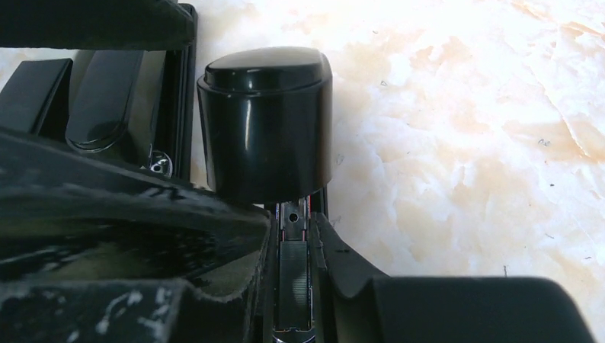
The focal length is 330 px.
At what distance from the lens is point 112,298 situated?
3.3 cm

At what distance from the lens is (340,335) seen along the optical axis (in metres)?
0.056

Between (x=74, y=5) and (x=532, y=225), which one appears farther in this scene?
(x=532, y=225)

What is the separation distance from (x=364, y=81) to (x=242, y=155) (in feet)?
0.436

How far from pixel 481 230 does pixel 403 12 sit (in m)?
0.160

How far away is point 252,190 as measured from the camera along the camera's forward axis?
0.366 feet

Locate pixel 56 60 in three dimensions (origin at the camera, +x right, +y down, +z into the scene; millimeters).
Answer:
(-125, -56, 166)

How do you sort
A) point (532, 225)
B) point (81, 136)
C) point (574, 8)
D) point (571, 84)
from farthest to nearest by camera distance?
point (574, 8), point (571, 84), point (532, 225), point (81, 136)

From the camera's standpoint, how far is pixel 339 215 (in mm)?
181

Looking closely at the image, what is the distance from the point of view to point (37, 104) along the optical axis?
149 mm

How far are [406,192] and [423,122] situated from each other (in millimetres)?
47

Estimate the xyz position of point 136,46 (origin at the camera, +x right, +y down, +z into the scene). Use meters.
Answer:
(-0.062, -0.047, 0.122)

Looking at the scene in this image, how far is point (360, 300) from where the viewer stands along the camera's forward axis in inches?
1.68

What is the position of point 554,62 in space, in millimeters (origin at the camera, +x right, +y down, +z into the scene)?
(165, -71, 211)

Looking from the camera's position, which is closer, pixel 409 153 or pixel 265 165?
pixel 265 165

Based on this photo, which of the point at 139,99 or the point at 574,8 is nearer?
the point at 139,99

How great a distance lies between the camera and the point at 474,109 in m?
0.201

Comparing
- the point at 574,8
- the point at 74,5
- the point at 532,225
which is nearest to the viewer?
the point at 74,5

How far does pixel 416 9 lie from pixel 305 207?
18.0 cm

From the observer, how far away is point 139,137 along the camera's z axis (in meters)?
0.150

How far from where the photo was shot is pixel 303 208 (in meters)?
0.144

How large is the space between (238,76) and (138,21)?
47mm

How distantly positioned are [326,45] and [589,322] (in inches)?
8.35
